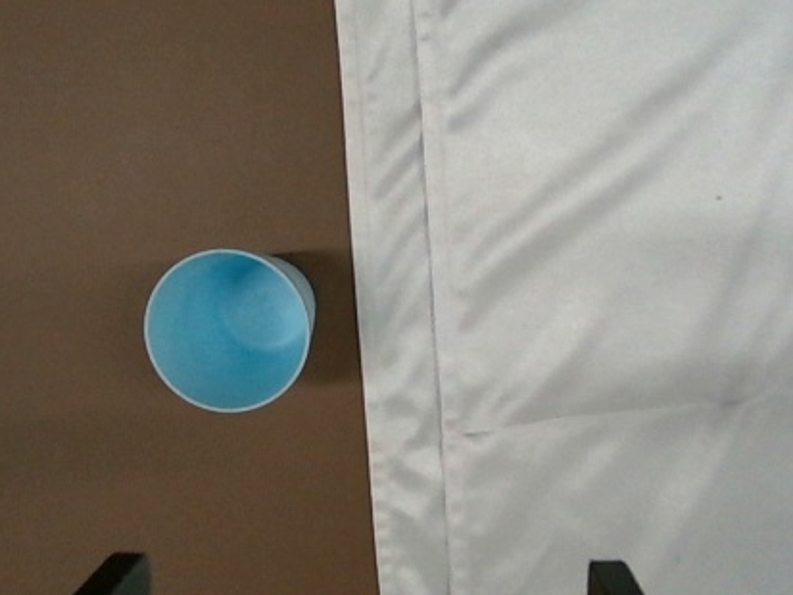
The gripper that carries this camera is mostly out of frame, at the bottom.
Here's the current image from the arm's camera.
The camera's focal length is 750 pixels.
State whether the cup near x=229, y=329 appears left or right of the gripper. Left
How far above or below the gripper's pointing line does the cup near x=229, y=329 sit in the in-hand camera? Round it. Up 1 inch
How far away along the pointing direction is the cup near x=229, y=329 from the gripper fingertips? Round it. Roughly 10 inches
